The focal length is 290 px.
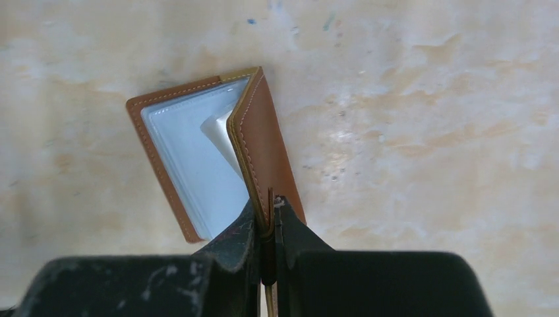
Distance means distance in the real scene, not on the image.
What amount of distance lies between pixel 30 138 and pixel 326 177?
0.191 metres

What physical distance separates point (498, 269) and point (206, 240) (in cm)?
22.2

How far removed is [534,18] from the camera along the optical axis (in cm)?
16.4

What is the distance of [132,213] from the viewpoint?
0.195m

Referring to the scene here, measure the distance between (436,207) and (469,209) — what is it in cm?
2.5

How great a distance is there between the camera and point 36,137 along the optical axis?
0.178m

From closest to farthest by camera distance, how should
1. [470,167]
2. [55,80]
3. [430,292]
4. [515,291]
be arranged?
[430,292]
[55,80]
[470,167]
[515,291]

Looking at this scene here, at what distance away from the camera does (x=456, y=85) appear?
0.174 m

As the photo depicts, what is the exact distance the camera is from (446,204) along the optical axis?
19.8cm

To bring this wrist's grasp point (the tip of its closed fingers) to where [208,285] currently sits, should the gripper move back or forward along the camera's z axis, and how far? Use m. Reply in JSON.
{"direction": "back", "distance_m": 0.114}

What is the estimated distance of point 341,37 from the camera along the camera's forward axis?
0.165 m

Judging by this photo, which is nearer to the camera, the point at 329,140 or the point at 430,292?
the point at 430,292

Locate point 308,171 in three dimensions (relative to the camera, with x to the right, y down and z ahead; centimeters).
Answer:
(1.9, 0.7, 18.9)

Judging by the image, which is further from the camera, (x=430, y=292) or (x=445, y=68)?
(x=445, y=68)

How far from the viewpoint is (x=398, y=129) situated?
182mm

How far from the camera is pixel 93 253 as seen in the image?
8.02 inches

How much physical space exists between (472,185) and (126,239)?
0.245 meters

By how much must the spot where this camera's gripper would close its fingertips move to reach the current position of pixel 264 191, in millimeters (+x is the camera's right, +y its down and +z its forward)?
(-3, -6, -18)

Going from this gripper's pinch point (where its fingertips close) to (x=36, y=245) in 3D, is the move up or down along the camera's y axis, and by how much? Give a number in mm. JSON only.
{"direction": "down", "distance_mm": 40}

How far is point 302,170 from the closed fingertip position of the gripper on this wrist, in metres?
0.046

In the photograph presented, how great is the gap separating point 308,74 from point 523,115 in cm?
14.2

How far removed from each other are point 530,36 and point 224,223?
8.73 inches

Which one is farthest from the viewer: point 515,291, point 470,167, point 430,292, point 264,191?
point 515,291

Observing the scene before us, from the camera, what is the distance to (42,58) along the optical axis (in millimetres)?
164

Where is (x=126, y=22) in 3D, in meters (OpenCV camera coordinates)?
(-0.087, -0.078, 0.160)

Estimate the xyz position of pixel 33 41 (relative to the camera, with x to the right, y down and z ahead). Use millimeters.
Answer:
(-141, -68, 161)
